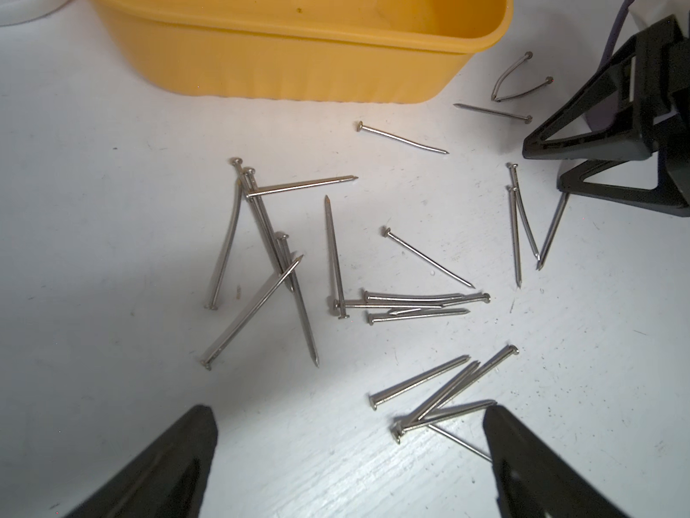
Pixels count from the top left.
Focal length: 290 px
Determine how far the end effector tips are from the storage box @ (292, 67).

0.166 m

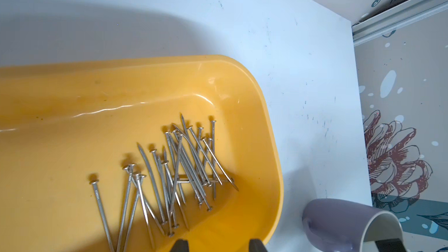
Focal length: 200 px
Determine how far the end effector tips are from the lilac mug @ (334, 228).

0.236 m

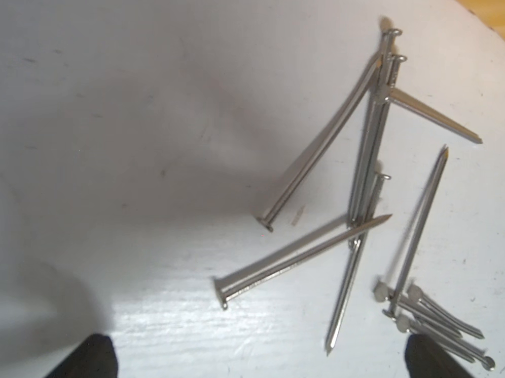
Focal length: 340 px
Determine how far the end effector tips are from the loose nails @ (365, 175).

0.071 m

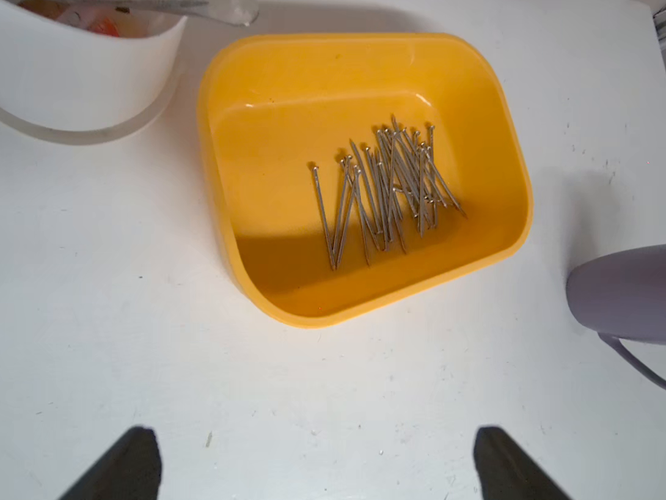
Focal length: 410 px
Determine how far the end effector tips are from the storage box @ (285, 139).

0.240 m

